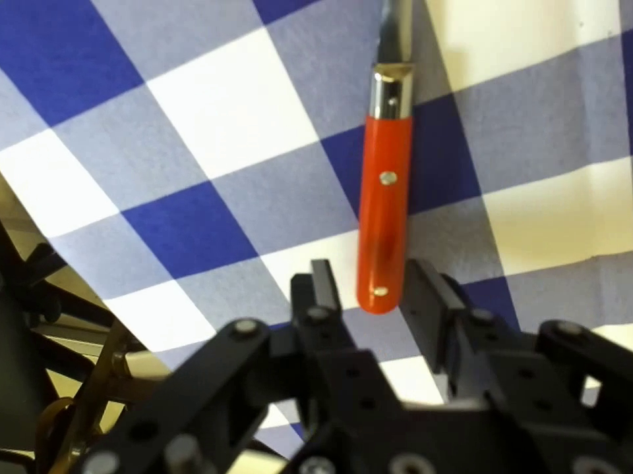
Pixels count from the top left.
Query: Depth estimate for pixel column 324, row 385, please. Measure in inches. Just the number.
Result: 3.9
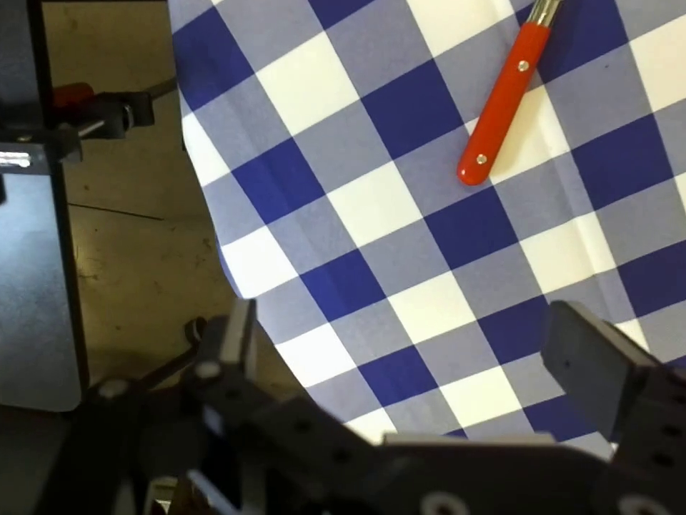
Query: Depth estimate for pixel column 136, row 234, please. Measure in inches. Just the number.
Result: 49.1
